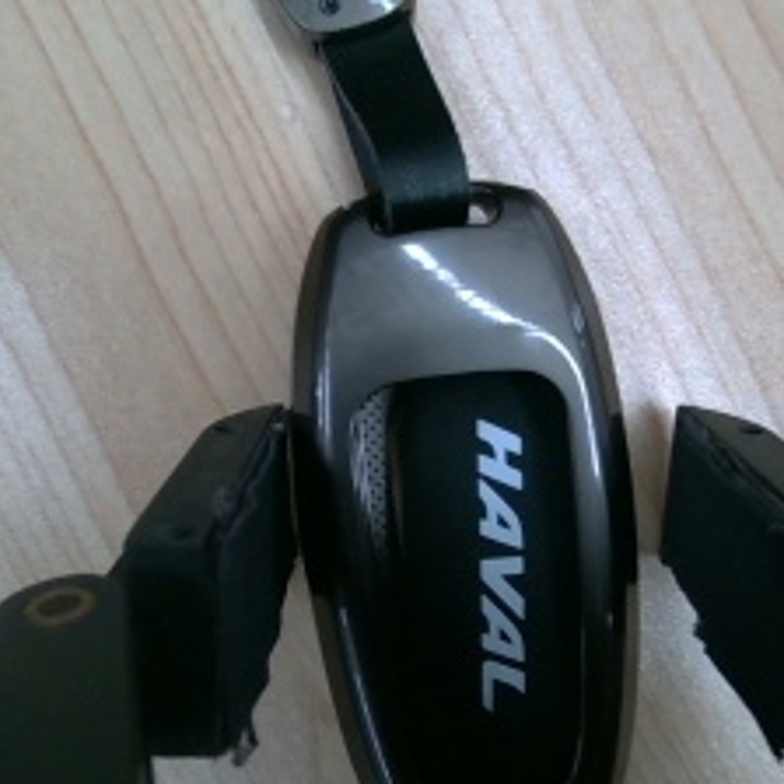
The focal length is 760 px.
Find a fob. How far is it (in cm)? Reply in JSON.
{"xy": [460, 449], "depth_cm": 9.6}
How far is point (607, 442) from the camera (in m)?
0.09
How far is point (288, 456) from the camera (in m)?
0.09
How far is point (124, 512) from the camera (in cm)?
10.8
